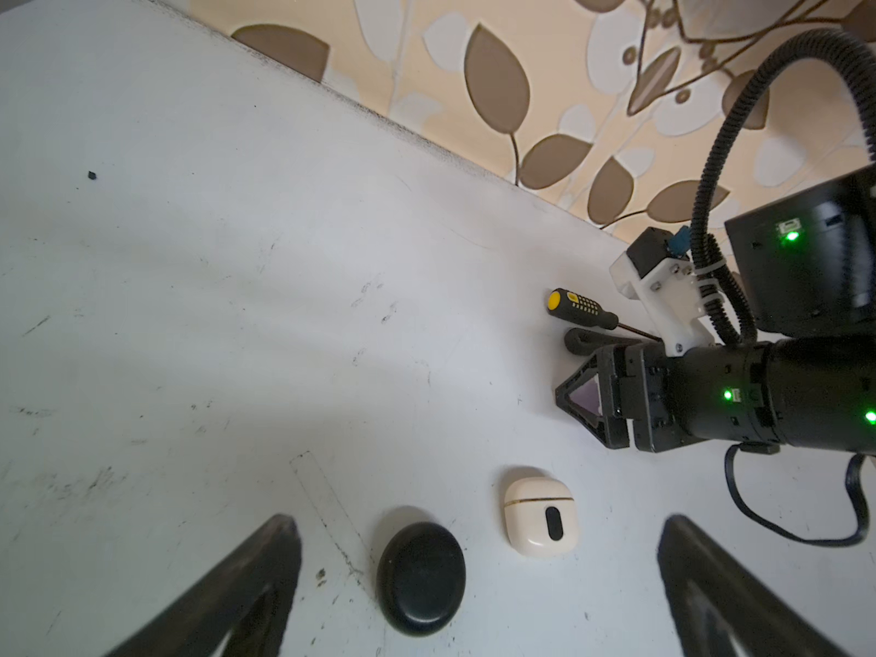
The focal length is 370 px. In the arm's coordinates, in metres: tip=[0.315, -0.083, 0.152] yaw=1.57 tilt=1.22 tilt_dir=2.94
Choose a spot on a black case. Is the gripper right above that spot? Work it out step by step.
Black case: pixel (419, 578)
Where the gripper would land: (347, 603)
Gap right in the image ≈ 0.030 m
Gap up in the image ≈ 0.009 m
Image right, in the arm's axes = (cos(yaw), sin(yaw)) = (cos(1.57), sin(1.57)) = (0.001, 1.000)
Image up, in the arm's axes = (-sin(yaw), cos(yaw)) = (-1.000, 0.001)
Move = gap right × image right + gap up × image up = 0.030 × (0.001, 1.000) + 0.009 × (-1.000, 0.001) = (-0.009, 0.030) m
Target = tip + move = (0.315, -0.083) + (-0.009, 0.030) = (0.306, -0.053) m
Distance to move = √((-0.009)² + 0.030²) = 0.031 m
Lined up (within 0.02 m)? 0.031 ≥ 0.02, so no
